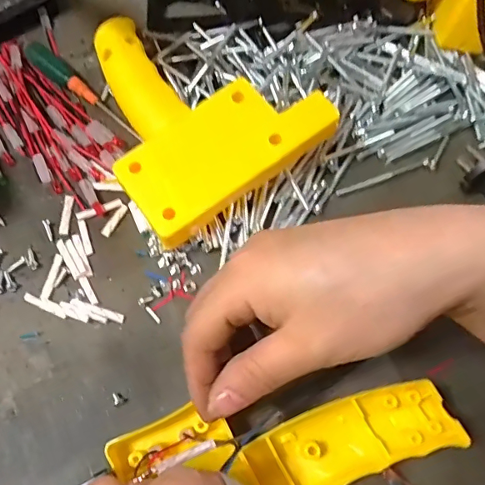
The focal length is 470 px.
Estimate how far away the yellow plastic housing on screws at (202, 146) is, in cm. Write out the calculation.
Edge pixels: (109, 18), (237, 200)
Actual size ≈ 14.3 cm
Apparent size = sqrt((237 - 109)^2 + (200 - 18)^2) = 223 px
Depth = focal length * actual size / apparent size = 470 * 14.3 / 223 = 30.1 cm
